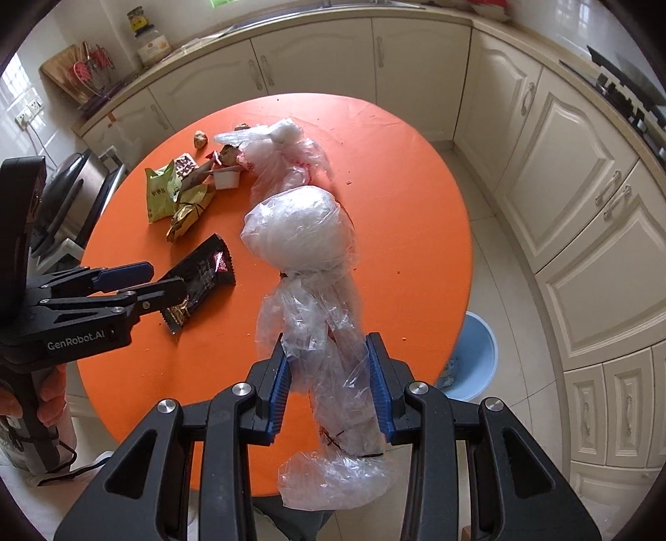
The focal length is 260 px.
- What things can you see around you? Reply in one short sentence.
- I can see a table with clear plastic and crumpled wrappers on it, grippers, a bucket, kitchen cabinets and a stove.
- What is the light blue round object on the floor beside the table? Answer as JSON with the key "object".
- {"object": "bucket"}
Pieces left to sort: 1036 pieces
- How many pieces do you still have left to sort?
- 1036 pieces
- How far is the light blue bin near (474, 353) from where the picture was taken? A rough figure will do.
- 66 cm
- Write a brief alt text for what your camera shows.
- Grippers over a kitchen table with plastic and wrappers
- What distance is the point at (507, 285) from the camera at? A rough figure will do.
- 87 cm
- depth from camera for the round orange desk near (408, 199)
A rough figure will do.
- 23 cm
